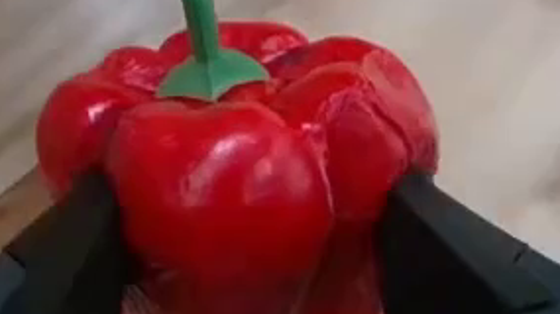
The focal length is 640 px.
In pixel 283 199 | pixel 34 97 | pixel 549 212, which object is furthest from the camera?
pixel 549 212

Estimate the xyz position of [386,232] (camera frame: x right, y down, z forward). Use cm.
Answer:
(1.4, 1.0, 9.3)

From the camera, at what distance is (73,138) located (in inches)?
4.02

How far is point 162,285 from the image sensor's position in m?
0.092

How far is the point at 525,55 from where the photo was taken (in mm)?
259

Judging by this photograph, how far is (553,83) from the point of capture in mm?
267

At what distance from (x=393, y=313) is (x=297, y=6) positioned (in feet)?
0.445

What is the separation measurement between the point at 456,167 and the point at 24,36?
0.517 feet

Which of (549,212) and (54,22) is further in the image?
(549,212)

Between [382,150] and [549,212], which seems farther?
[549,212]

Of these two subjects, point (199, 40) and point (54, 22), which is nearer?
point (199, 40)

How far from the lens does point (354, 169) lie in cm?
9.5

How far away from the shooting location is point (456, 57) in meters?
0.242

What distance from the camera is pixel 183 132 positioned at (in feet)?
0.287

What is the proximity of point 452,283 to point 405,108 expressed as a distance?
0.034 metres

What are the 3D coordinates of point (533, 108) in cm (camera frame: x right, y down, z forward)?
(9.7, -2.0, 26.1)

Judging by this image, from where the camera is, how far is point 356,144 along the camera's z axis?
0.311 feet

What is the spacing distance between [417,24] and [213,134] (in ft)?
0.535

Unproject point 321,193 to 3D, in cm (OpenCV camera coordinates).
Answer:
(0.5, 0.5, 9.1)

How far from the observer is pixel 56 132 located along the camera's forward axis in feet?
0.340

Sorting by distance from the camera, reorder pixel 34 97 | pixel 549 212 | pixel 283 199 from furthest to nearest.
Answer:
pixel 549 212 → pixel 34 97 → pixel 283 199

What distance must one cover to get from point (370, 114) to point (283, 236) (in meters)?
0.023
